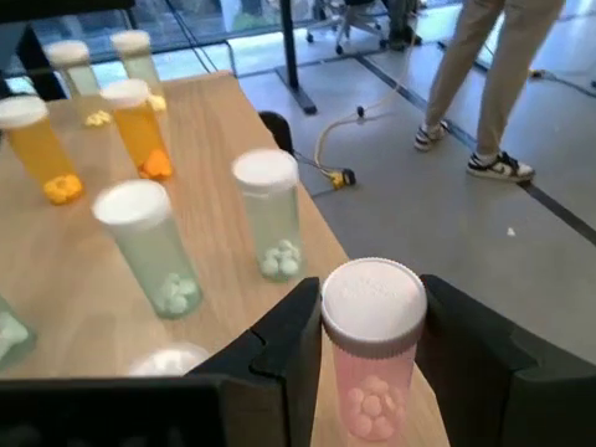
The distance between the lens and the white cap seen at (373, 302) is 91 millimeters.
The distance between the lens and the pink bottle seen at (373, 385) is 97 millimeters.
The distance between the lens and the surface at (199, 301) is 199 millimeters.
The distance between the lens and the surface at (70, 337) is 192 millimeters.
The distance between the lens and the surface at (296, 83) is 2694 millimeters.
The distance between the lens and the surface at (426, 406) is 156 millimeters.
